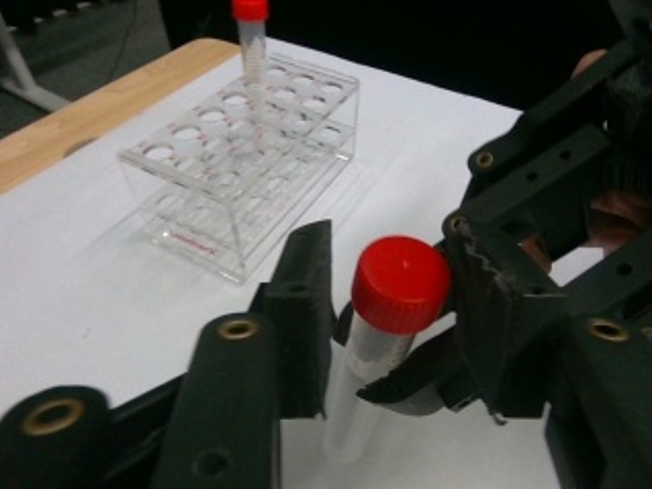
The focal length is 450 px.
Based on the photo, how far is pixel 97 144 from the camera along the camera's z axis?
0.388 meters

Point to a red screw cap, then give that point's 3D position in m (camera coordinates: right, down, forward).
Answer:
(401,283), at (0.016, 0.008, 0.094)

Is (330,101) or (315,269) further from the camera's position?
(330,101)

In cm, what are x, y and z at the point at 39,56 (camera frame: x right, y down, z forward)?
(-111.2, -73.4, 178.9)

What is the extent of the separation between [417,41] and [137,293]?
84.6 cm

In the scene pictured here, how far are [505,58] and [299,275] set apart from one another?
876mm

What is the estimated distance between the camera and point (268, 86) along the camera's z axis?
0.316 metres

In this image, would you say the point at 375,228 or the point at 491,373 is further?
the point at 375,228

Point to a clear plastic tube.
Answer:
[377, 340]

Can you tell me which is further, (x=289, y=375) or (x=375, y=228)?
(x=375, y=228)

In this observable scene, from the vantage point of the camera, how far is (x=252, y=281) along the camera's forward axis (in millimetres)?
290

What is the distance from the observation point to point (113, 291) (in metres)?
0.284

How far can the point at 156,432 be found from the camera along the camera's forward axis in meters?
0.064

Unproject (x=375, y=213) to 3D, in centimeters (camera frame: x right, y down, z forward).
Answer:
(3.7, -2.3, 33.4)

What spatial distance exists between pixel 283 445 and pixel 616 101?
7.92 inches

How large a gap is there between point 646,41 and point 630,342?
0.285 ft

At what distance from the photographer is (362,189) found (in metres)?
0.353

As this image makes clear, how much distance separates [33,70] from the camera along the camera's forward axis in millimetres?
1711

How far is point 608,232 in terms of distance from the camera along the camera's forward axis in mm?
147
